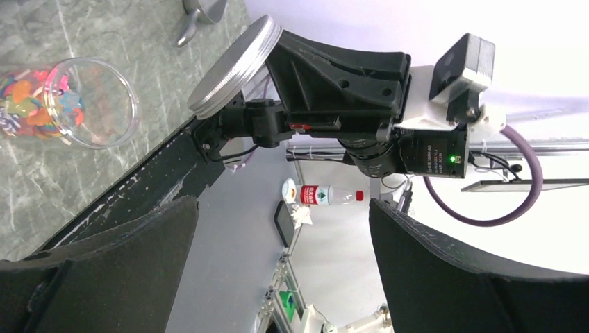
### aligned with the round silver lid within 0.02 m? Answer yes or no.
no

### Teleop check — nudging the hand 0.1 m forward, would it still be short of the round silver lid? Answer yes or no.
no

